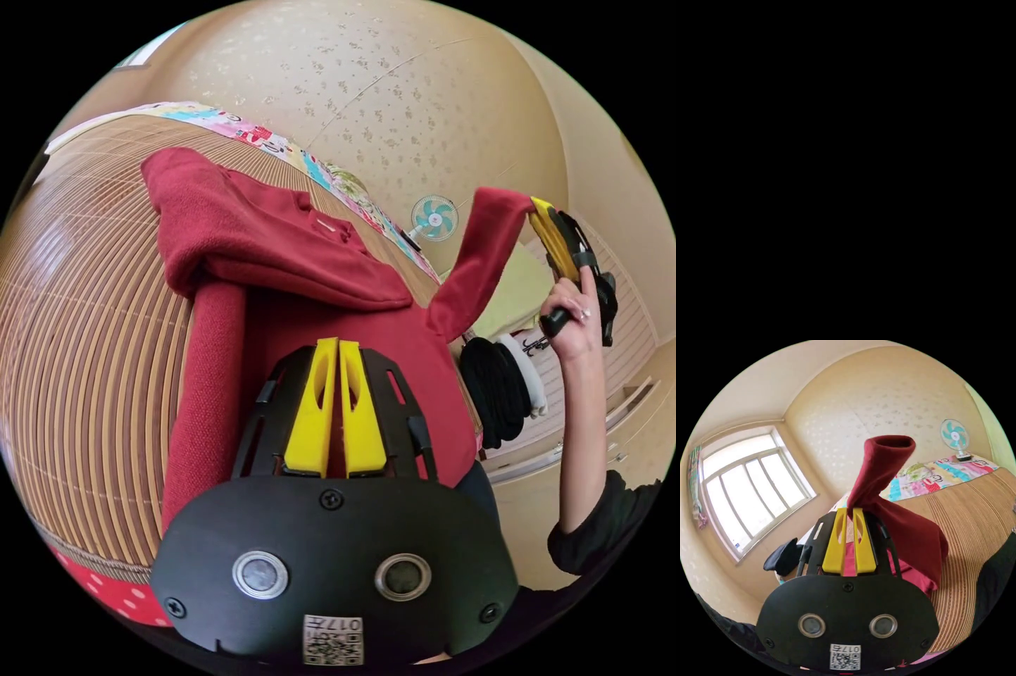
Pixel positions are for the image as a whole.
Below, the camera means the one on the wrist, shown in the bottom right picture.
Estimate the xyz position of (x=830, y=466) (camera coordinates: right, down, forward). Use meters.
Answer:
(-0.326, -0.873, 1.773)

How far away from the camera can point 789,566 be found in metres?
0.617

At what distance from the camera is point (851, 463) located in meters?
1.563

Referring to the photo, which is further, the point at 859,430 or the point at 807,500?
the point at 807,500

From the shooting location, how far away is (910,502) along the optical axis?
2.076 feet

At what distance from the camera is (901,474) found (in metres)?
1.198

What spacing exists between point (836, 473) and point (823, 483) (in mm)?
449

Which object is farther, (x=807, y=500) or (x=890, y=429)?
(x=807, y=500)

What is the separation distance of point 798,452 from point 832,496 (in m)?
1.308

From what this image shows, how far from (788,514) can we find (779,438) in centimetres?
180.5

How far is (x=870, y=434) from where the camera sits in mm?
1171

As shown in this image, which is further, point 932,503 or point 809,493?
point 809,493

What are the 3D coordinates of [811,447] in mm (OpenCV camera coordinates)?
(-734, -1319, 1693)

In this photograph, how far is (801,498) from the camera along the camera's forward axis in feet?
6.329

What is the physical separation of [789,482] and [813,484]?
535 mm

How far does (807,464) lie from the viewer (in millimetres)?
1933

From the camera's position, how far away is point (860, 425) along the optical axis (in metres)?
1.139
